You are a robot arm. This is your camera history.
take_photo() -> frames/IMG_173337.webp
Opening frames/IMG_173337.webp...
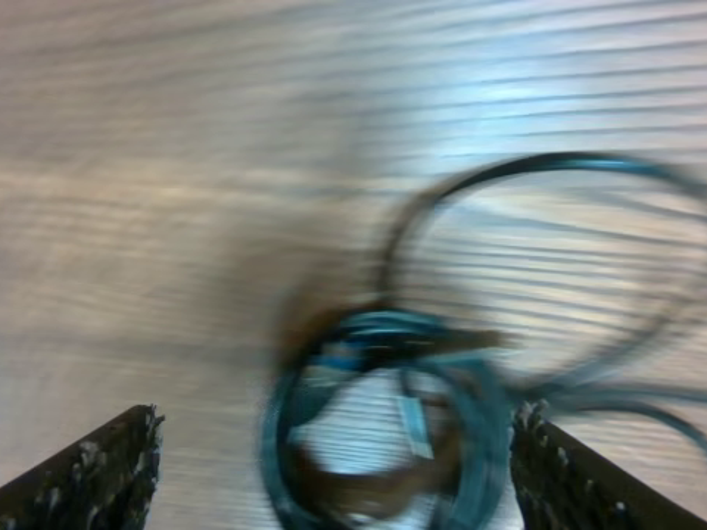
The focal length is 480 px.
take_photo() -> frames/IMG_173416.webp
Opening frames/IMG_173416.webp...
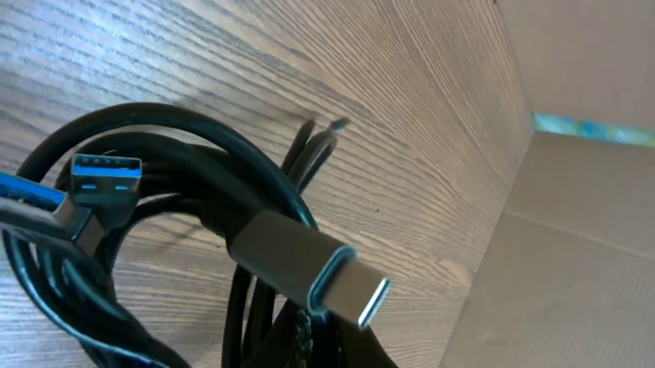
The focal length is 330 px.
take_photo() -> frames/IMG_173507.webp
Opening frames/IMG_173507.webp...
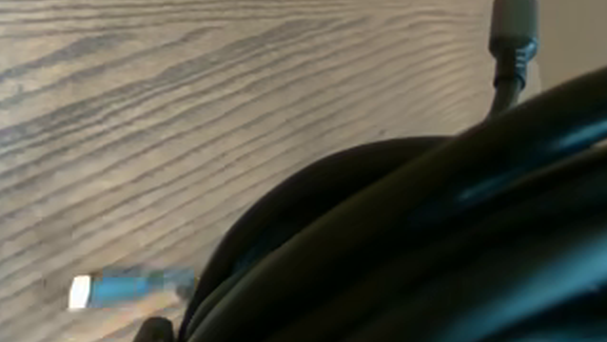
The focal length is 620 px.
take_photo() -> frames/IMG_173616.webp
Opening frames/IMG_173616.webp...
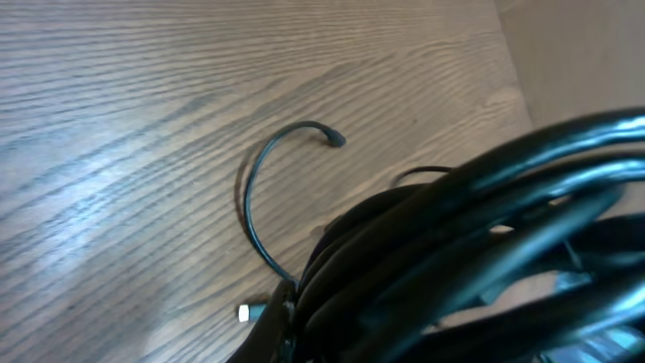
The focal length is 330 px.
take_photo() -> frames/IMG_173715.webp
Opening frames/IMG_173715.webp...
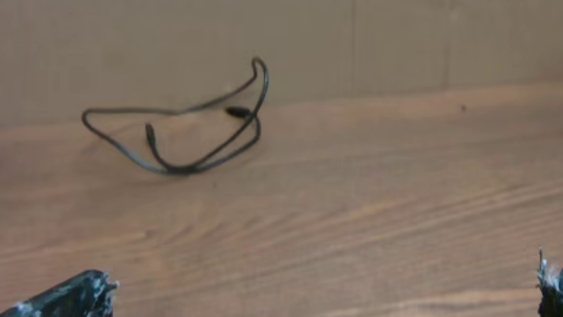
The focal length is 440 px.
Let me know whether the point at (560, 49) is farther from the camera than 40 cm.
Yes.
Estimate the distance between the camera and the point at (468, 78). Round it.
64 cm.
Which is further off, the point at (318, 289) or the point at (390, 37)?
The point at (390, 37).
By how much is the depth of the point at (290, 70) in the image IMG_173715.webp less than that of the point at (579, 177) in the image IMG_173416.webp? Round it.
9 cm.
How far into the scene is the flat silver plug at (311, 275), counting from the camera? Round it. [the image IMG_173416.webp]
8 cm.
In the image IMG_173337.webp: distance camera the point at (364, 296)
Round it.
19 cm.
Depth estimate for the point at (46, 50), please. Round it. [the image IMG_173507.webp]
24 cm.
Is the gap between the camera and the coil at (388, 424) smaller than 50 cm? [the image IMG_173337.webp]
Yes.
